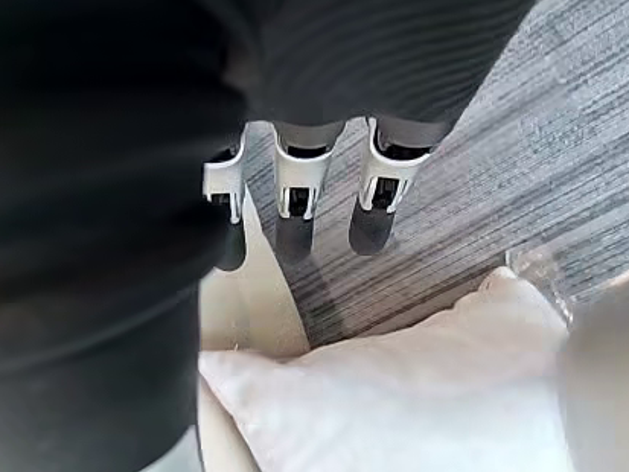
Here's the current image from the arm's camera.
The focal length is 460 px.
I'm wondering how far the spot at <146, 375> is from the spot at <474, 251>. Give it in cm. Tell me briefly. roughly 52.9 cm
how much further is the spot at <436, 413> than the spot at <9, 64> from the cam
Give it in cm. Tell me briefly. That's about 28.5 cm.
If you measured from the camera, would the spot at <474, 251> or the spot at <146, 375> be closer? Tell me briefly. That's the spot at <146, 375>.
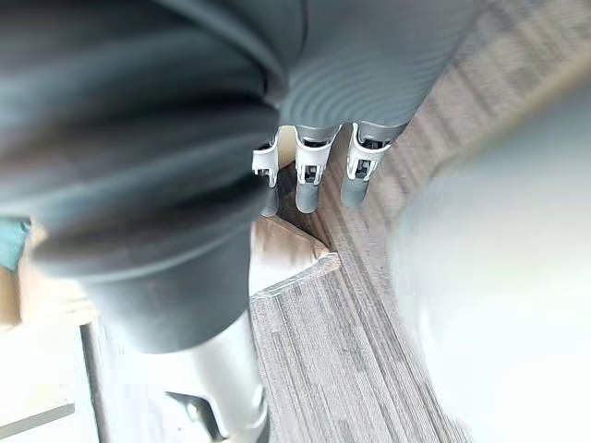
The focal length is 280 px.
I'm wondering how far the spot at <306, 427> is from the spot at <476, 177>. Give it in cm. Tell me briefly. roughly 80.4 cm
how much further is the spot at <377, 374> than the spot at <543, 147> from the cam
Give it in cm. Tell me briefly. That's about 51.1 cm.
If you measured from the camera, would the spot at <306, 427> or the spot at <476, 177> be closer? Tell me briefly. That's the spot at <476, 177>.
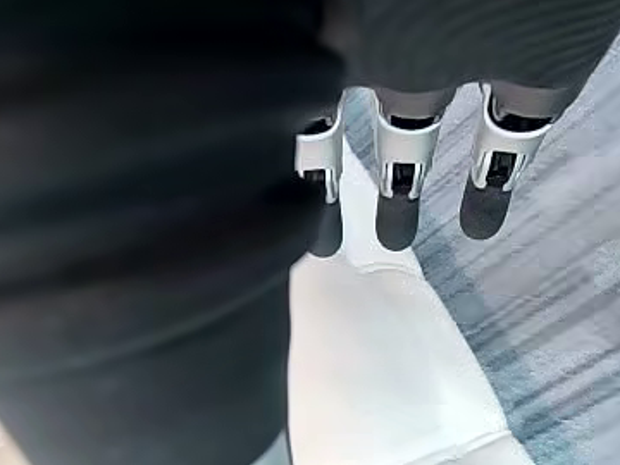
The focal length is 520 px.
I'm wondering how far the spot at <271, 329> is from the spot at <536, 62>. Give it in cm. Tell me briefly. roughly 6.0 cm
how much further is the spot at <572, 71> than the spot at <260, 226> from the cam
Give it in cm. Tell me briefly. That's about 2.3 cm.
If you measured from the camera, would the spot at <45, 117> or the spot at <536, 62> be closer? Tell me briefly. That's the spot at <45, 117>.
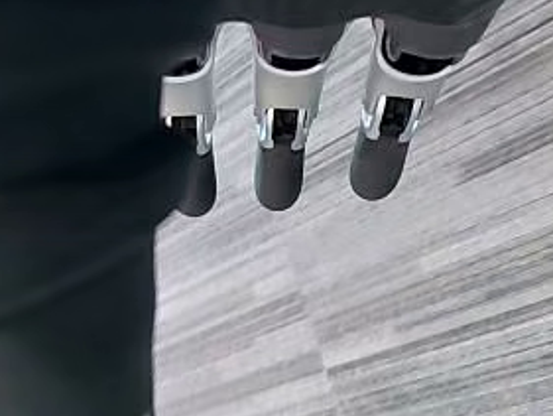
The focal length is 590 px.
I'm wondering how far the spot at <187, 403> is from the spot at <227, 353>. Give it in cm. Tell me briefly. roughly 10.6 cm
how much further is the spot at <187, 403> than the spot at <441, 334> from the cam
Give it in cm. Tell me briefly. That's about 18.8 cm.
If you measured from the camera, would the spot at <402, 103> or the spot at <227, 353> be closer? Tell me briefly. That's the spot at <402, 103>.
